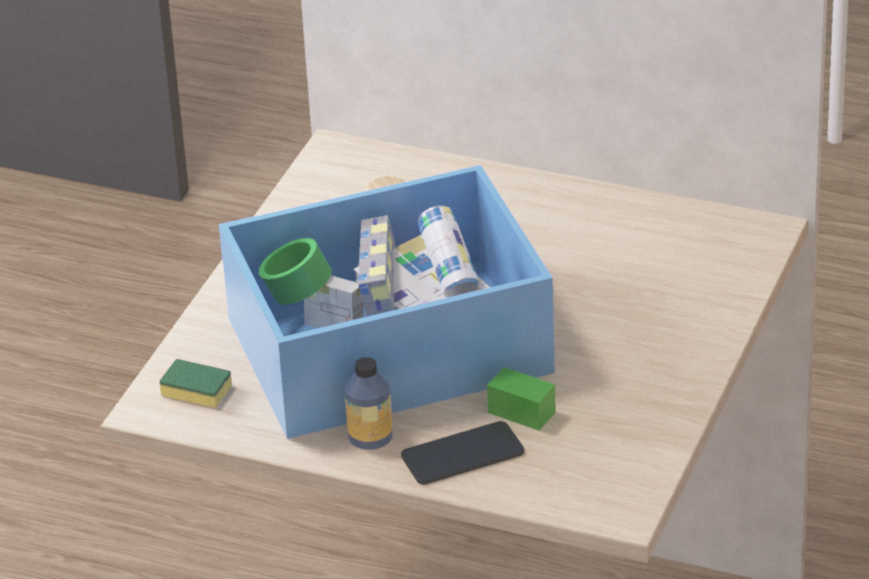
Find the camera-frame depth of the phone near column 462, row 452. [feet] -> That's 14.1 feet.
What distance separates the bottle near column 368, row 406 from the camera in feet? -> The bottle near column 368, row 406 sits about 14.1 feet away.
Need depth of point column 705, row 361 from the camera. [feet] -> It's 14.6 feet away.
